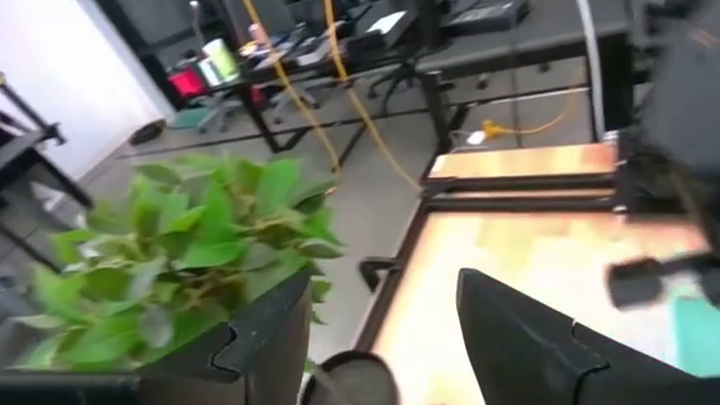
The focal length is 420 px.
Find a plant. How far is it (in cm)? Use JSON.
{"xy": [175, 256], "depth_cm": 22.3}
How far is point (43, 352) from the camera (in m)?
0.25
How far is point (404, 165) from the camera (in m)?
2.88
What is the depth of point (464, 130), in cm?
282.9
